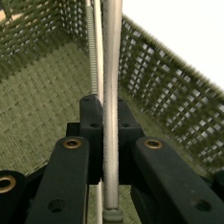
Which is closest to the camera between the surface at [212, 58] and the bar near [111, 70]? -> The bar near [111, 70].
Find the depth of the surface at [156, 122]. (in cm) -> ~30.4 cm.
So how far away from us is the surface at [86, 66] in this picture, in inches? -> ~13.4 in.
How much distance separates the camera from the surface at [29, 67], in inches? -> ~12.9 in.
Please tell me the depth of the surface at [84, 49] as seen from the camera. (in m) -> ~0.345 m.
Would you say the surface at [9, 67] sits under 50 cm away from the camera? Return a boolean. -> True
